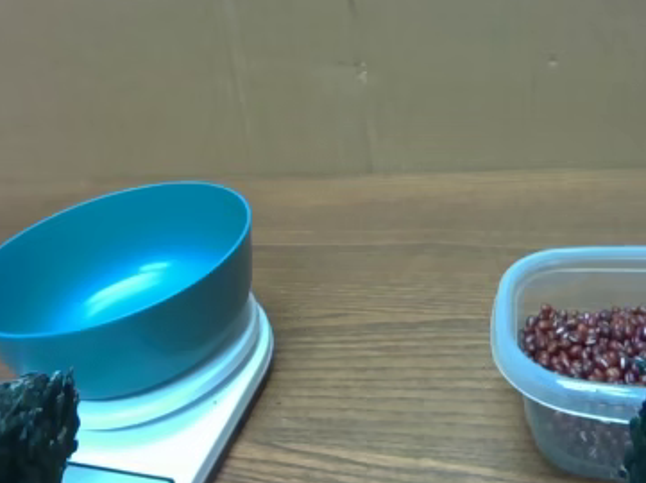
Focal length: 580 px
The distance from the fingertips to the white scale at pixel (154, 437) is 26.4cm.
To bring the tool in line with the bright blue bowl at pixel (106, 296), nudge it left.
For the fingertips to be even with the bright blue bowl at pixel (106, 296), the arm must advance 26.7cm.
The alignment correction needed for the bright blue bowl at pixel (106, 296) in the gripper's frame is 18.1cm to the left and 16.4cm down.
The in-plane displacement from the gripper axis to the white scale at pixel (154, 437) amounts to 11.3cm to the left and 18.0cm down.
